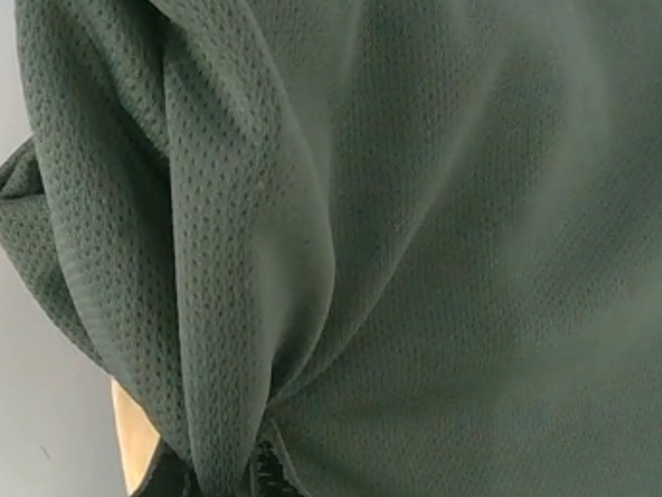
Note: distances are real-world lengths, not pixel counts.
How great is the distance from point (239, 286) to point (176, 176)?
15mm

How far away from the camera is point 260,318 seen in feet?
0.35

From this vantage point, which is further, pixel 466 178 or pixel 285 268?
pixel 466 178

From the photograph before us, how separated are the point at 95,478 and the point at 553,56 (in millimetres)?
410

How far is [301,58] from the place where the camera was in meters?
0.13

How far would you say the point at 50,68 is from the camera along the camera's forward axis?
0.10 metres

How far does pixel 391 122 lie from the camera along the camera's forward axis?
5.71 inches

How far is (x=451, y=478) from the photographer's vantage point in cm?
15.6

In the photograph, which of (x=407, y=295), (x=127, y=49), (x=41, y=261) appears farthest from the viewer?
(x=407, y=295)

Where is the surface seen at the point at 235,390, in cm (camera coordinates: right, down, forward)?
(-1.2, 1.8, 10.6)

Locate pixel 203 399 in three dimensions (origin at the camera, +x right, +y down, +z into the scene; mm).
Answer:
(-16, 19, 104)

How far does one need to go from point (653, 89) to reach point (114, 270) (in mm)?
142

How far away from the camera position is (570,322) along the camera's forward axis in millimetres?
170

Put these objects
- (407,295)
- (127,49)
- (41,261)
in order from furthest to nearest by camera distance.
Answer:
(407,295)
(41,261)
(127,49)

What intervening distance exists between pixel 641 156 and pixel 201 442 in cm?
12.8

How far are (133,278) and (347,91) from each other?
2.10 inches

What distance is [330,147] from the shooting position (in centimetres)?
13.9

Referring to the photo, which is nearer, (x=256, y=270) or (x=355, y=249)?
(x=256, y=270)

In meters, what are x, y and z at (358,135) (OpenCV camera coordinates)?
(0.004, -0.018, 0.142)

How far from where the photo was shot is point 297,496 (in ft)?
0.33

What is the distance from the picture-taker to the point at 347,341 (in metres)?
0.14
